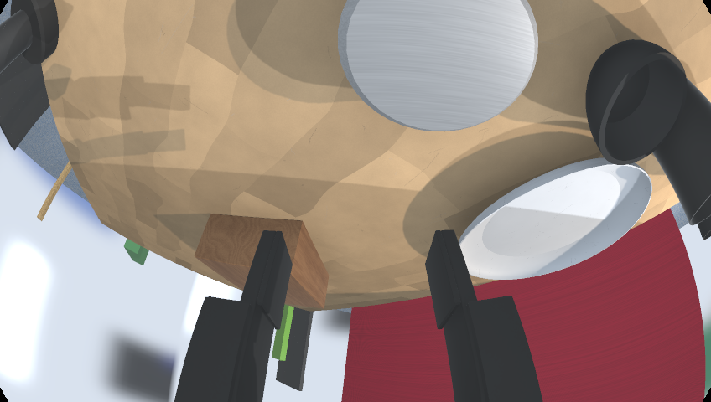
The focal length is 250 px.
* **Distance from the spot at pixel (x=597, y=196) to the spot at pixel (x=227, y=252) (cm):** 40.1
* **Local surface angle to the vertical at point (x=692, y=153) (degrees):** 0
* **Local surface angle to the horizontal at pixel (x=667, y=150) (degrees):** 90
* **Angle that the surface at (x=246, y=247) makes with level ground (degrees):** 90
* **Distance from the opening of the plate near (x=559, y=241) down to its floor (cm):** 2.3
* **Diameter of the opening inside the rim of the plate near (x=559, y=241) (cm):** 24.3
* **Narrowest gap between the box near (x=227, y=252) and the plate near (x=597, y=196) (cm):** 16.1
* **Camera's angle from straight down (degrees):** 55
